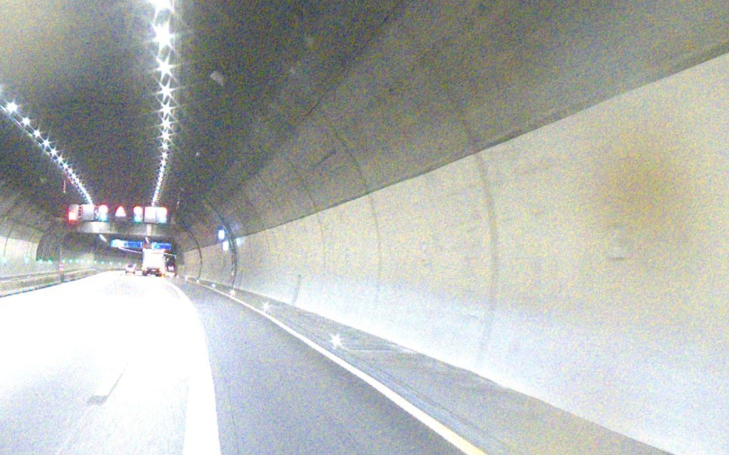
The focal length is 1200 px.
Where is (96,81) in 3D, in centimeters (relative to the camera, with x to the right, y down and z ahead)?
(-1031, -538, 4562)

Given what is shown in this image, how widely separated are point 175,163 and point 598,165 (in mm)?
60431

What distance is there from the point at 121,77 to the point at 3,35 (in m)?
8.02

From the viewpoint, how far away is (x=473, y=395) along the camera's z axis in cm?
1330

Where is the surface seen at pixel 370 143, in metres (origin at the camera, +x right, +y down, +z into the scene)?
(0.11, -1.62, 24.43)

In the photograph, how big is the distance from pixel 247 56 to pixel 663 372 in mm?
19862

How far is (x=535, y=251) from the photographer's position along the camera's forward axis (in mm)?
15137

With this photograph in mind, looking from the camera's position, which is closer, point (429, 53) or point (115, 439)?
point (115, 439)

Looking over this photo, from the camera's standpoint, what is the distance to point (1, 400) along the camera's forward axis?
500 inches

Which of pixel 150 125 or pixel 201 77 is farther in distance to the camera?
pixel 150 125

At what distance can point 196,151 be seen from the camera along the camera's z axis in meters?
53.5

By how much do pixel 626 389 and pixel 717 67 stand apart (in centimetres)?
332

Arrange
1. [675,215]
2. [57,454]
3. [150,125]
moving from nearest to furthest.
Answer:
[57,454]
[675,215]
[150,125]

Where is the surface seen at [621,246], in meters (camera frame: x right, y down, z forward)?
(2.50, 0.19, 12.06)

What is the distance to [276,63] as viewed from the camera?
88.3 ft

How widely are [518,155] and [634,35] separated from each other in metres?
4.72

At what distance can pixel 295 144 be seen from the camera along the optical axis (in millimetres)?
33841

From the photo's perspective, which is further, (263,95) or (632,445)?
(263,95)

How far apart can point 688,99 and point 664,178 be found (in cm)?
99

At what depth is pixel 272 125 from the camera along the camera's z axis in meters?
34.9

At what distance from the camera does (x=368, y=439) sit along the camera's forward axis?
10.2 m

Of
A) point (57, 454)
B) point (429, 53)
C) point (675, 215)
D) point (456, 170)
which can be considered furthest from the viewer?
point (456, 170)

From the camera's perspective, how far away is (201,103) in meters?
41.7
